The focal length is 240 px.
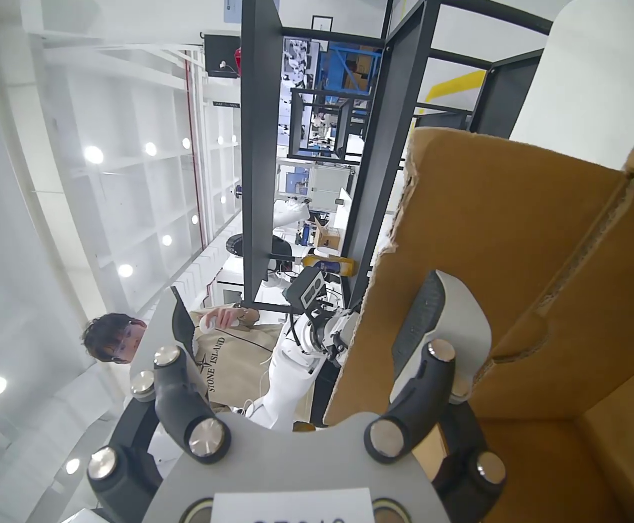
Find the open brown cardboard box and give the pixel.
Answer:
(521, 248)

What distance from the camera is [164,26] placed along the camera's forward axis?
2.788 m

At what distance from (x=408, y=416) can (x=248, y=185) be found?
1.877 ft

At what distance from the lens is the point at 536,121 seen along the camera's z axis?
1.109ft

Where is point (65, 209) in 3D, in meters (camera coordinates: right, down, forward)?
(-3.543, -0.717, 3.141)

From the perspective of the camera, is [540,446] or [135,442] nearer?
[135,442]

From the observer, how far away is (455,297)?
3.24 inches

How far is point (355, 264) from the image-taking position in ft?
2.498

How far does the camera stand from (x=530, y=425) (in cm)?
21.4

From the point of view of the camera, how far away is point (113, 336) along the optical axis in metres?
0.855

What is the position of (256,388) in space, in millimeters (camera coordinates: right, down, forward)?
(-191, 404, 764)

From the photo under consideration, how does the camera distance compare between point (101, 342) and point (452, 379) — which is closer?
point (452, 379)

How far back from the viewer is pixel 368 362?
5.93 inches

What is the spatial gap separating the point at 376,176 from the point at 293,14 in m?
3.600

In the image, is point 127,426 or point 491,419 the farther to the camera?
point 491,419

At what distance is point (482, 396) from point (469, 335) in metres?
0.174

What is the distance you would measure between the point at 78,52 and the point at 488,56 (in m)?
4.824

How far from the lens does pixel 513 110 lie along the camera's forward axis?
63.5 cm
